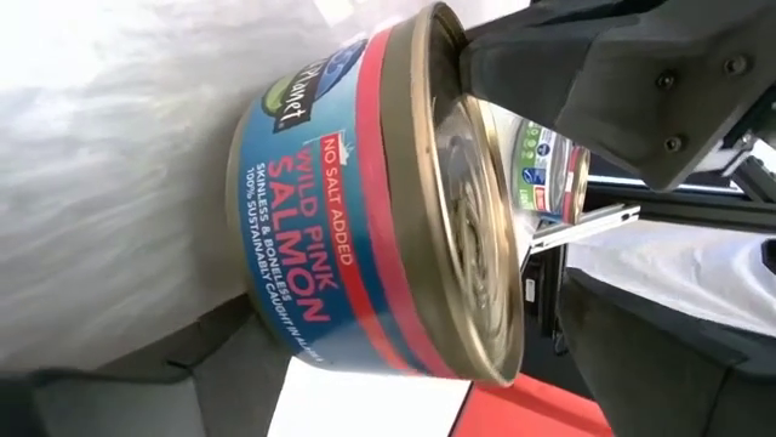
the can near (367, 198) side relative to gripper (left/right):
left
